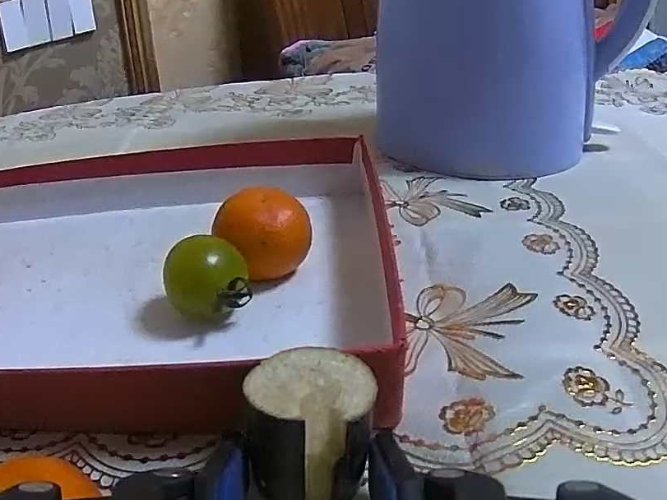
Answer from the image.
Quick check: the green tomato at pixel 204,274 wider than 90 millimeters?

no

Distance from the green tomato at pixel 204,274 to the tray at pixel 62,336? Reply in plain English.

I get 73 millimeters.

